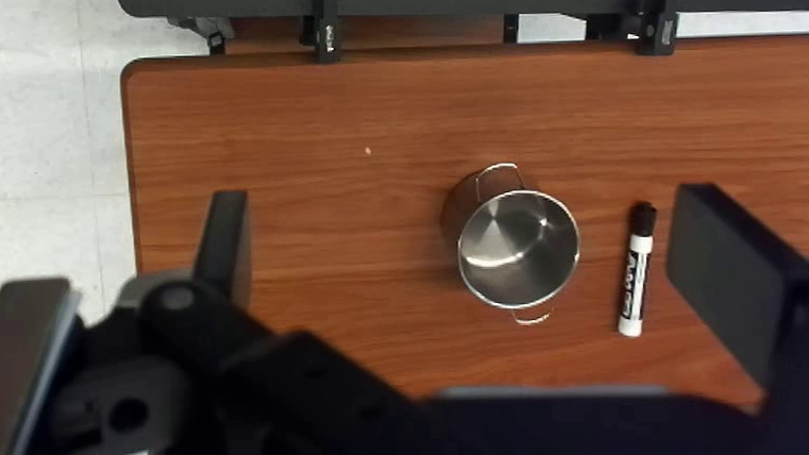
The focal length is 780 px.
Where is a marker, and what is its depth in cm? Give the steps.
Position in the image: (642, 216)
Opposite edges: (628, 336), (645, 203)
Size in the image = √((645 - 628)² + (336 - 203)²) = 134 px
True size ≈ 12.5 cm
Distance from the camera = focal length × true size / size in the image = 780 × 12.5 / 134 = 72.8 cm
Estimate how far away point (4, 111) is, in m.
1.37
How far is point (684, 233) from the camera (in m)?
0.16
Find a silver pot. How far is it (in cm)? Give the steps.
Position in the image: (510, 229)
Opposite edges: (450, 193), (563, 285)
Size in the image = √((563 - 450)² + (285 - 193)²) = 146 px
True size ≈ 11.5 cm
Distance from the camera = focal length × true size / size in the image = 780 × 11.5 / 146 = 61.4 cm
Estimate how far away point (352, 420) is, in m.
0.08
